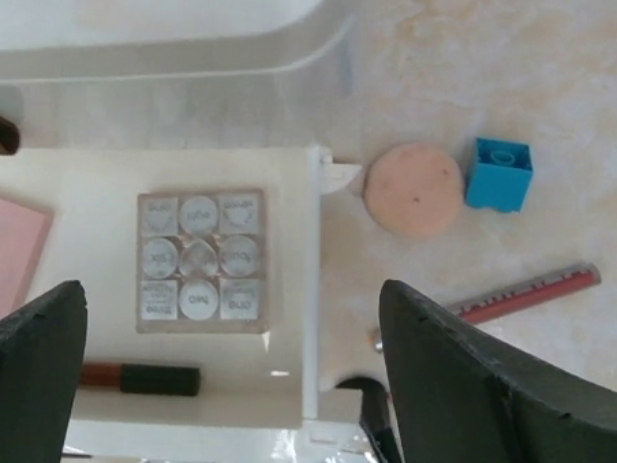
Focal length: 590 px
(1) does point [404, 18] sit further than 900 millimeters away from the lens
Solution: nope
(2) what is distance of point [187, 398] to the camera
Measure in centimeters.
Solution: 28.0
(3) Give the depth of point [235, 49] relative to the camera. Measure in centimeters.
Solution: 14.3
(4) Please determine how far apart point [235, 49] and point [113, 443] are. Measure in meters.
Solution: 0.165
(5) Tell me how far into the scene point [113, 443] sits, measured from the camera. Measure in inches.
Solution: 9.0
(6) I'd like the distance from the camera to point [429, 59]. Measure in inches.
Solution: 15.3
